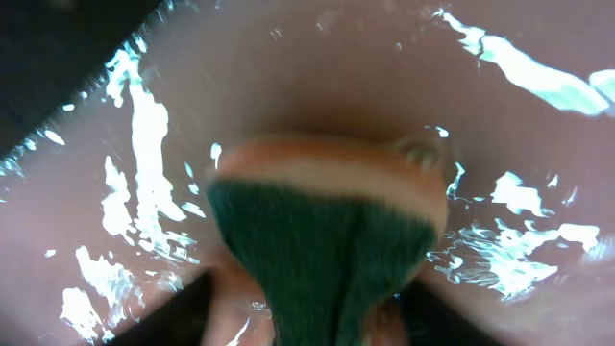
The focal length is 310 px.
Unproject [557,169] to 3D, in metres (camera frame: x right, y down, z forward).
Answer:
(0.060, -0.001, 0.074)

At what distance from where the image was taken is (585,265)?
0.08 m

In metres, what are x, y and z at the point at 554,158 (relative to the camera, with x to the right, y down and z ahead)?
(0.058, -0.004, 0.073)

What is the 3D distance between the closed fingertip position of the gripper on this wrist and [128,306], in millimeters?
65

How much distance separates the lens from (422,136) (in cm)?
7.4

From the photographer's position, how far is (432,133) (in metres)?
0.07

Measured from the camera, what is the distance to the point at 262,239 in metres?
0.07

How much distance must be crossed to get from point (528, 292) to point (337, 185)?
66 millimetres

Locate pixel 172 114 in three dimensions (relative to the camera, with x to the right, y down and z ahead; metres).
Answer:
(-0.035, -0.015, 0.081)

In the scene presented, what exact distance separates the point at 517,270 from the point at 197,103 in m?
0.10

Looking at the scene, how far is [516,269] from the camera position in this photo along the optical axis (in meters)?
0.09

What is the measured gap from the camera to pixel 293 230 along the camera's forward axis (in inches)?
2.82

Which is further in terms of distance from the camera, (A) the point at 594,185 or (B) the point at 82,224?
(B) the point at 82,224

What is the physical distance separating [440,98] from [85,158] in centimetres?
9.7

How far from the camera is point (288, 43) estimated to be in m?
0.07

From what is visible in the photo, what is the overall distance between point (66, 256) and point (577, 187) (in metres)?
0.15

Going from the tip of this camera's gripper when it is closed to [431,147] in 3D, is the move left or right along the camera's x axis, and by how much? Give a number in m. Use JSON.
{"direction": "right", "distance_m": 0.031}

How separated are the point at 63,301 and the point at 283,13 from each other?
123 mm

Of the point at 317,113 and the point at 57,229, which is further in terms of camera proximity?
the point at 57,229

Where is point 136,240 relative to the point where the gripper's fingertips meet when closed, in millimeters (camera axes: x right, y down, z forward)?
(-53, -13, 3)

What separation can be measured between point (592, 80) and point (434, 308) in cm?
6.0

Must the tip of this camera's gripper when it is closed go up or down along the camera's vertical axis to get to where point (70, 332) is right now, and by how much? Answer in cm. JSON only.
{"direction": "down", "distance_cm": 2.6}

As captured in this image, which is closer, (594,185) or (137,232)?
(594,185)

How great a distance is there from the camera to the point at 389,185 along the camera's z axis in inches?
2.77

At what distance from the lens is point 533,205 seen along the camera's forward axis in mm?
78
